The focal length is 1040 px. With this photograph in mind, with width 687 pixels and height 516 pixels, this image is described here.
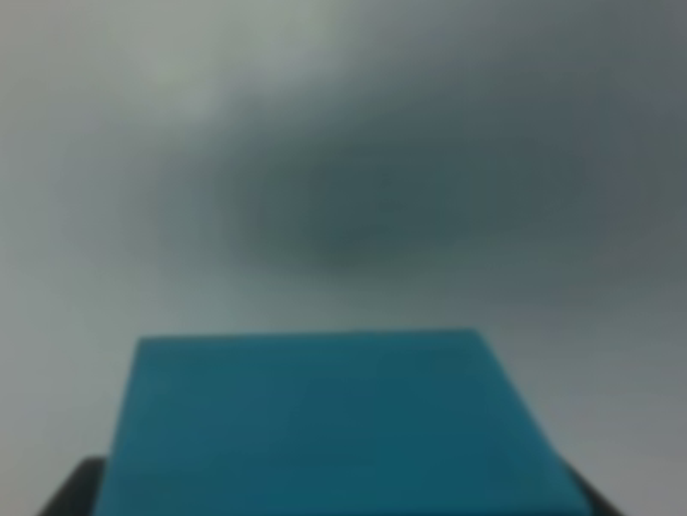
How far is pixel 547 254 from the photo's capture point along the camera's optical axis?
219 millimetres

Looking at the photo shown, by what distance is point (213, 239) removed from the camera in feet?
0.728

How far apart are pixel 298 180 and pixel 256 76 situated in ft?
0.077

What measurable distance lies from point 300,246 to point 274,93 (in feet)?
0.107

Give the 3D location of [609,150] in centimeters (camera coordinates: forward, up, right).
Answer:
(21.3, 2.2, 5.3)

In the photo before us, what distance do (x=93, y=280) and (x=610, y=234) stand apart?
0.110m

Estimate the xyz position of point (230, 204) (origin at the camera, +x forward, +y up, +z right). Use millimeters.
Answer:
(220, 11, -24)

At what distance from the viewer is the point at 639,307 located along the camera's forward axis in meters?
0.221

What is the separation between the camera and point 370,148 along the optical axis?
21.5 centimetres

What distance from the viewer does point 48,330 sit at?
0.230 meters

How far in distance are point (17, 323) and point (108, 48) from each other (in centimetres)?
6.5

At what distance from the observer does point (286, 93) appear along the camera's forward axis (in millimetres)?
213

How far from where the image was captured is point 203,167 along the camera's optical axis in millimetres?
218

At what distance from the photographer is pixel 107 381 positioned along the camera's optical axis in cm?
23.2

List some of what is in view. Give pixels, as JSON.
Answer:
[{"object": "sky-blue cube", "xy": [336, 499]}]
